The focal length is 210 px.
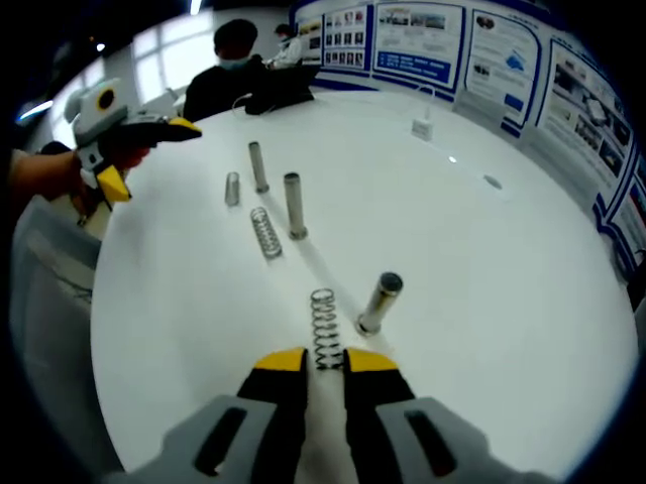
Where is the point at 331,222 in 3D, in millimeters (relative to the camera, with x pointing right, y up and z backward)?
(5, 25, -193)

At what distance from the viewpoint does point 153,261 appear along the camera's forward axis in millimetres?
160

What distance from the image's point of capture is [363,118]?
0.42 metres

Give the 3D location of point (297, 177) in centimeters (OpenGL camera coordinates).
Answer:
(-2.0, 4.8, -13.7)

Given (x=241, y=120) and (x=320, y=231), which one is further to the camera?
(x=241, y=120)

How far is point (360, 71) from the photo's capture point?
82.96 inches

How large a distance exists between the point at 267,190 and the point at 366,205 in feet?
0.36

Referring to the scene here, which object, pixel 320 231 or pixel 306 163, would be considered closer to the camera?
pixel 320 231

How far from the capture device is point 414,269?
0.528 ft

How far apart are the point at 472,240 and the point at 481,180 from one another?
170 mm

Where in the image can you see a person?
[227, 71]

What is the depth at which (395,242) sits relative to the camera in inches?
7.03

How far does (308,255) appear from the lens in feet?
0.55

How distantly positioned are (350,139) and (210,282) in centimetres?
30.4

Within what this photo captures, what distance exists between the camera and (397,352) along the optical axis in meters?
0.12

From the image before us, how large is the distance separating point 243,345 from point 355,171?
22.5 centimetres

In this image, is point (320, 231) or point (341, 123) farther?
point (341, 123)

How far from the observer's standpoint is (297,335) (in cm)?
12.8
